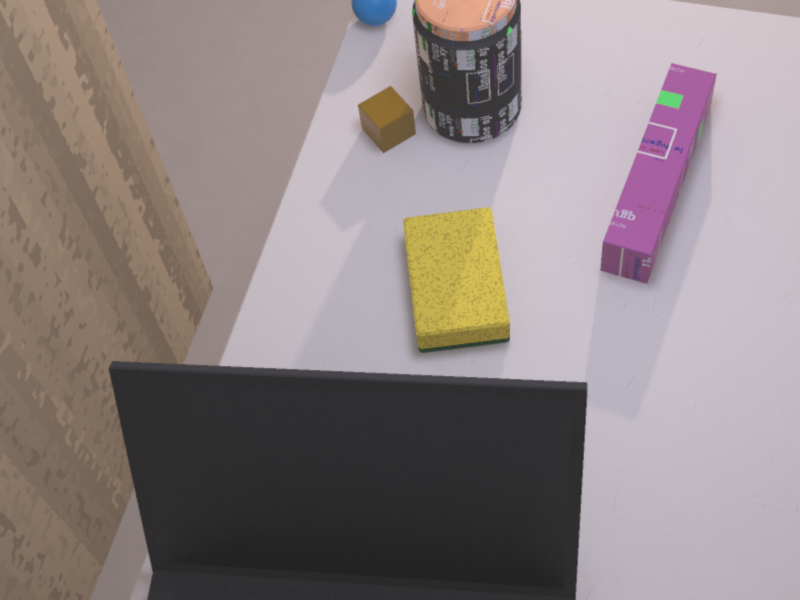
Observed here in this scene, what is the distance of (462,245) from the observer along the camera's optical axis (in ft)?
3.364

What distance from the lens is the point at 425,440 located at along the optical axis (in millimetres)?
822

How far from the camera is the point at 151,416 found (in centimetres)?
83.9

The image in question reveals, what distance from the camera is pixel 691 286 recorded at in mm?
1022

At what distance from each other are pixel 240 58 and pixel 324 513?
4.767 feet

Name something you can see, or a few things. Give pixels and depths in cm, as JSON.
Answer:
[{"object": "sponge", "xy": [456, 280], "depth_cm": 100.9}, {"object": "box", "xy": [657, 174], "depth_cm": 102.8}]

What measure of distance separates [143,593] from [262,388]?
8.68 inches

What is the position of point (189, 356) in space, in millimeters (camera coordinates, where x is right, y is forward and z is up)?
(-314, 1899, -84)

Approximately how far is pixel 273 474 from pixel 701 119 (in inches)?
18.76

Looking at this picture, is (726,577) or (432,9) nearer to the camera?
(726,577)

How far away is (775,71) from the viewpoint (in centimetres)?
112.6

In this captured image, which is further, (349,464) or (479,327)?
(479,327)

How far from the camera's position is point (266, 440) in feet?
2.752

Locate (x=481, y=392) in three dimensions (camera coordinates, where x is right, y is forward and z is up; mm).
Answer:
(51, 794, -58)

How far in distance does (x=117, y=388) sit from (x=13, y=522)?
0.715m

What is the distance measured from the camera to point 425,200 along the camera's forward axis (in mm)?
1088

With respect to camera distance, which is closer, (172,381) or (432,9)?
(172,381)

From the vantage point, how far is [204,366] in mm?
817
